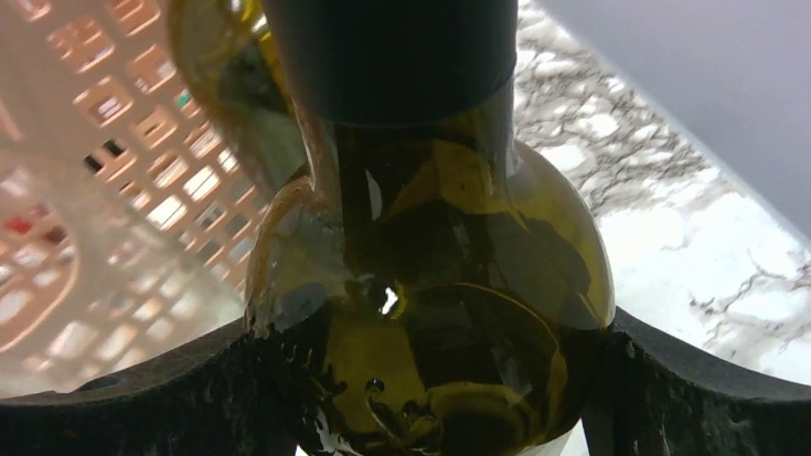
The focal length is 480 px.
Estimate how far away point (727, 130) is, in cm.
36.3
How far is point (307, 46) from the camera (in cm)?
6.1
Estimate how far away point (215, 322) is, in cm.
28.8
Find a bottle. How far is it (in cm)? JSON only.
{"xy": [430, 305], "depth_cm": 7.9}
